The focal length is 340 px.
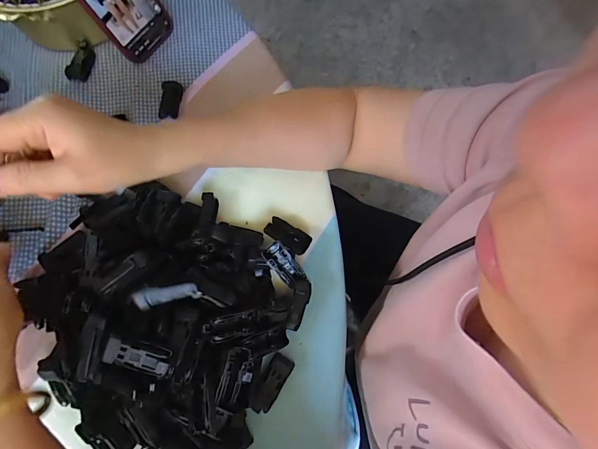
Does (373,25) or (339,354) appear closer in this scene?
(339,354)

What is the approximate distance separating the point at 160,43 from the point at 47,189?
0.973ft

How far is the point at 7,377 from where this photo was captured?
0.21 metres

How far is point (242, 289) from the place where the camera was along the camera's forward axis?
29.5 cm

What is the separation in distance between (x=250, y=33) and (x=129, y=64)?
153 millimetres

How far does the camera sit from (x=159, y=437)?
25.3cm

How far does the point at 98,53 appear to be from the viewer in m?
0.43

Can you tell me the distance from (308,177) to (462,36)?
1505 mm

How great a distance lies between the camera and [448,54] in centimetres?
146.4

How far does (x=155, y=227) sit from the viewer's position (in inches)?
12.36

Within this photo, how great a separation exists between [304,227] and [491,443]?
0.756 ft

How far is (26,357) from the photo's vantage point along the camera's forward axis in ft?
1.02

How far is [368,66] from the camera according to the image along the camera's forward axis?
4.653 feet

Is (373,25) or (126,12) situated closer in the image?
(126,12)

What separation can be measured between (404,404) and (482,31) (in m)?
1.67

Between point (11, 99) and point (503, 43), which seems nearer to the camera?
point (11, 99)

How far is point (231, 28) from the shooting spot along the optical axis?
1.471 feet

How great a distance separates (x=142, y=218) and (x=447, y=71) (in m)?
1.53

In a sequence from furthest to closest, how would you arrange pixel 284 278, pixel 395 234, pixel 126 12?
pixel 395 234, pixel 126 12, pixel 284 278

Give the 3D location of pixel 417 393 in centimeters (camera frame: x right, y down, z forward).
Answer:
(8.1, 11.5, 23.4)

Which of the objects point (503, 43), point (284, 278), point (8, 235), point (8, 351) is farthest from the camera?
point (503, 43)

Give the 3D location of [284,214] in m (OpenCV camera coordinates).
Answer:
(-0.016, -0.011, 0.361)

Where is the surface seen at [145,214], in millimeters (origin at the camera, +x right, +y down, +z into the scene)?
(-141, -9, 314)
